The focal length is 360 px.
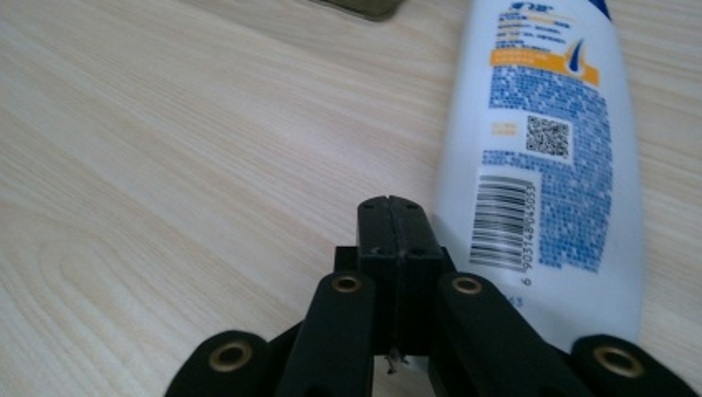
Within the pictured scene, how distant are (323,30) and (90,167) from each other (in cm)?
13.3

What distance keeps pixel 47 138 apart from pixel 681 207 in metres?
0.276

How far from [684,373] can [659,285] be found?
0.025m

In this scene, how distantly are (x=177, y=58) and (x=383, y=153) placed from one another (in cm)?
13.0

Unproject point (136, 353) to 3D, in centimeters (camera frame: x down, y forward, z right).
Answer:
(5.5, 12.7, -7.6)

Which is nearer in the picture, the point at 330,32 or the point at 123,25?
the point at 330,32

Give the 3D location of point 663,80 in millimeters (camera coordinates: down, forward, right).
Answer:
(-48, 147, 128)

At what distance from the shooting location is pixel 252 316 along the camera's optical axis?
12.7 centimetres

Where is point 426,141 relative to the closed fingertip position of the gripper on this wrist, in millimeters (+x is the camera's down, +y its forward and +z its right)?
(-30, 37, 23)

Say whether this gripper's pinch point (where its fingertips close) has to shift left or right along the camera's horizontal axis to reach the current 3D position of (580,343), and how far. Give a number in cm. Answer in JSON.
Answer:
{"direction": "right", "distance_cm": 2.8}

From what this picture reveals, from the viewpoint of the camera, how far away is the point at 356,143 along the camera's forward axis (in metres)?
0.153

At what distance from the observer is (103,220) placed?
154 millimetres

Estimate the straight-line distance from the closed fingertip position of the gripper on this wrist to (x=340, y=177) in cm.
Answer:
4.0

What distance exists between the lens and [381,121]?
0.514ft

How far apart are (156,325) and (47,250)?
0.066 metres

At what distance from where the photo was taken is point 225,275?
0.135 metres

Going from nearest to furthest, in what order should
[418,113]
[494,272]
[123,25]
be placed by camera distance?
1. [494,272]
2. [418,113]
3. [123,25]

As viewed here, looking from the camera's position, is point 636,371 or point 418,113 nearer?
point 636,371

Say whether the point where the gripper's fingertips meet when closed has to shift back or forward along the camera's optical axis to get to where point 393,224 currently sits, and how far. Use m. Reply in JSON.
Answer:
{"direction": "back", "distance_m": 0.024}

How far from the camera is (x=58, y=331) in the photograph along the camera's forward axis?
13.4 centimetres

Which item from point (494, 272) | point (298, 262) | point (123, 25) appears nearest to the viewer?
point (494, 272)

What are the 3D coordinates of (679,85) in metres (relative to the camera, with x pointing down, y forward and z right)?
(-0.046, 0.145, 0.133)

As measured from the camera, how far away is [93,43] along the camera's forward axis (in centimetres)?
21.1

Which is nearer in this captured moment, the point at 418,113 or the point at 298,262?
the point at 298,262

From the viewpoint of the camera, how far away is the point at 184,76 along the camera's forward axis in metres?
0.187

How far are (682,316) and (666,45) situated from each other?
0.384ft

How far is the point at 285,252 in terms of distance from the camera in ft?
0.446
